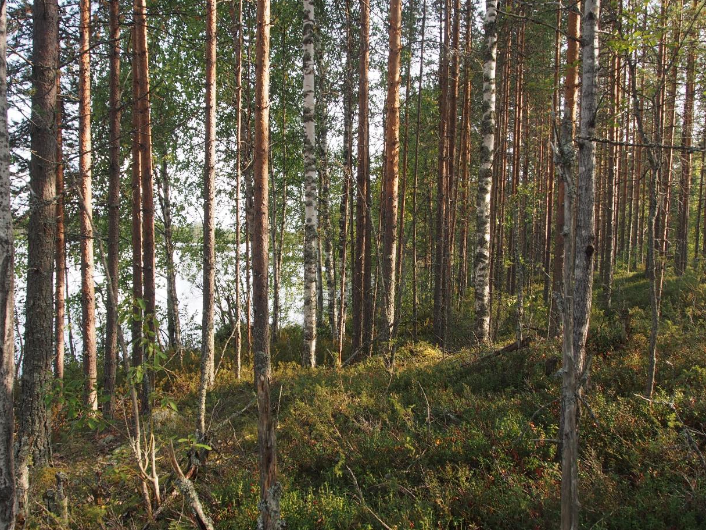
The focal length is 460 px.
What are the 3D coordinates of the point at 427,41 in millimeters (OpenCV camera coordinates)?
(1559, -4727, 9935)

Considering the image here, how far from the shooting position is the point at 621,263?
22.1m

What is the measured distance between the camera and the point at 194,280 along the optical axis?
23295 mm

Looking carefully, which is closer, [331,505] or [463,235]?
[331,505]

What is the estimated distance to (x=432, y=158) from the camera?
20.9 m

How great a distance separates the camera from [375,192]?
19594 mm

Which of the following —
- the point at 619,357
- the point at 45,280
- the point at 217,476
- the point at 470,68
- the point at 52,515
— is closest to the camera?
the point at 52,515

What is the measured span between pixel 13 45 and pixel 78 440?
718cm

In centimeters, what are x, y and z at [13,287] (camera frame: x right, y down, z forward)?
(-173, 12, 228)

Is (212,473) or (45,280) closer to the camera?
(45,280)

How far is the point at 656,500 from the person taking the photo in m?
4.24

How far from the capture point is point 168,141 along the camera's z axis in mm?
15559

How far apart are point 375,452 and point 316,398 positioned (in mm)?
2107

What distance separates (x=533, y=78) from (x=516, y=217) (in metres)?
6.98

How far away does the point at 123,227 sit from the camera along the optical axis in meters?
18.3

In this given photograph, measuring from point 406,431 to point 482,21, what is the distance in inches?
497

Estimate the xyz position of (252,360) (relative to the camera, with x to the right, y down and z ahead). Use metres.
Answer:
(-2.83, 2.67, 12.84)

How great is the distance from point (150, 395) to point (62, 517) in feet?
6.68

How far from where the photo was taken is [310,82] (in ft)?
31.9

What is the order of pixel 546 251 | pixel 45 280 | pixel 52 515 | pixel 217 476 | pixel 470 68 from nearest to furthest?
1. pixel 52 515
2. pixel 45 280
3. pixel 217 476
4. pixel 470 68
5. pixel 546 251

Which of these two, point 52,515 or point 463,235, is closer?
point 52,515

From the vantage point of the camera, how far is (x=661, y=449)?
4.90 metres

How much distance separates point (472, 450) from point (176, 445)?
447 cm
